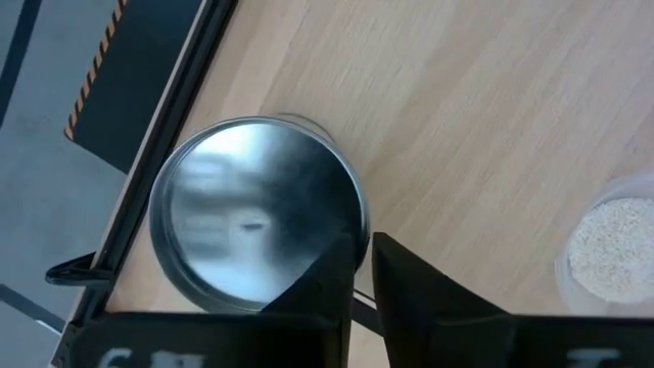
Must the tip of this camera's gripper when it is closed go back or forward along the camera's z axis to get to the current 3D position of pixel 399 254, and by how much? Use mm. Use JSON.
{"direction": "back", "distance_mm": 22}

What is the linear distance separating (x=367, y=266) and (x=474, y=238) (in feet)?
0.215

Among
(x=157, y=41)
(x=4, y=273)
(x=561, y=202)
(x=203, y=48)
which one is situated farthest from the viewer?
(x=4, y=273)

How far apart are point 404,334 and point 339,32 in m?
0.173

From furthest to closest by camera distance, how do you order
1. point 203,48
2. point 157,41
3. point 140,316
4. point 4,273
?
point 4,273 > point 157,41 > point 203,48 > point 140,316

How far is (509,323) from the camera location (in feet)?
0.120

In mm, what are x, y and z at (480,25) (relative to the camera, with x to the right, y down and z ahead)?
(85, -91, 184)

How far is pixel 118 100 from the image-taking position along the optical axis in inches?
50.70

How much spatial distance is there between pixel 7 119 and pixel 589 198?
195.6 centimetres

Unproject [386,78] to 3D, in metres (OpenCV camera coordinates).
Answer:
(0.033, -0.064, 0.193)

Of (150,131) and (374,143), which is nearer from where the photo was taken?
(374,143)

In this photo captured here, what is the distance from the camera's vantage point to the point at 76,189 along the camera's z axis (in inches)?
54.08

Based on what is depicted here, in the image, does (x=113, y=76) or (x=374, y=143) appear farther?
(x=113, y=76)

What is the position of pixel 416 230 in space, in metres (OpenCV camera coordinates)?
(0.052, 0.026, 0.198)

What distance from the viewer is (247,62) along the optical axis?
356 mm

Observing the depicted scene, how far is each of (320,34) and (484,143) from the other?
11.5 cm

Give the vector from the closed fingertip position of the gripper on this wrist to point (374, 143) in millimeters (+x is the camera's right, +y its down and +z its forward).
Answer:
(16, -45, 87)

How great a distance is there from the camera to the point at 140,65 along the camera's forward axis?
1266mm

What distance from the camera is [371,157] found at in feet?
0.650

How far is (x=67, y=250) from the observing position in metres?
1.406

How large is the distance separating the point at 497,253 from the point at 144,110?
1.396m

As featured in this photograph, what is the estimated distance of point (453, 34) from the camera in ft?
0.610

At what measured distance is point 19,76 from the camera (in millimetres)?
1362

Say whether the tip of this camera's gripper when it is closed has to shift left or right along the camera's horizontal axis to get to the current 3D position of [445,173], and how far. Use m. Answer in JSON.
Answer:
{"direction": "right", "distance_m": 0.057}

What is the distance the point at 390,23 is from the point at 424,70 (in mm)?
33

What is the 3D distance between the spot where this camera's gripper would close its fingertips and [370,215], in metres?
0.093
